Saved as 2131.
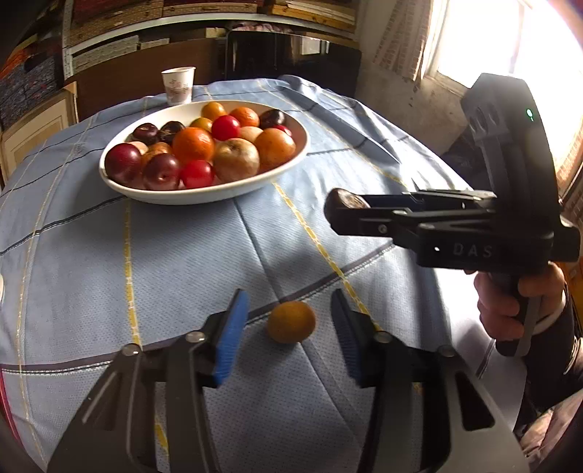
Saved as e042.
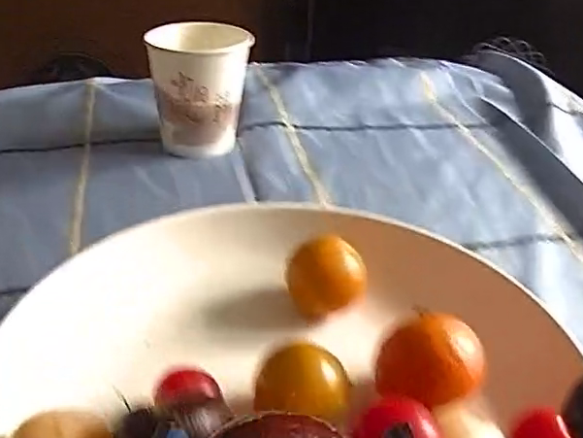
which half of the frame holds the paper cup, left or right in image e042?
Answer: left
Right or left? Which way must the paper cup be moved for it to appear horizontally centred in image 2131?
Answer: right
